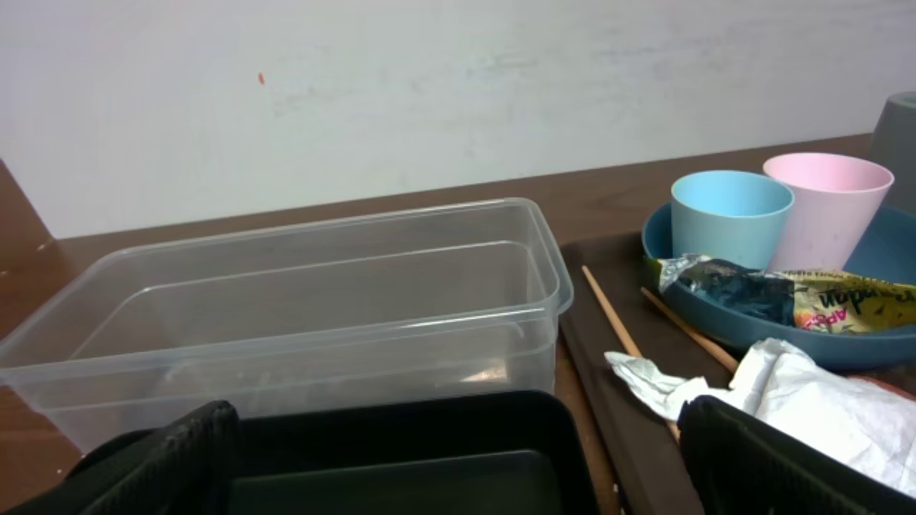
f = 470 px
**Question:** By how much should the gripper move forward to bring its tips level with the white napkin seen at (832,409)? [mm] A rough figure will do.
**Answer:** 110

**Question:** Operator question: is the white napkin on the right of the gripper? Reply YES or NO.
**Answer:** YES

**Question:** Checking: how far is the bowl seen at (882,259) from my camera right now? [mm] A rough figure will do.
**Answer:** 339

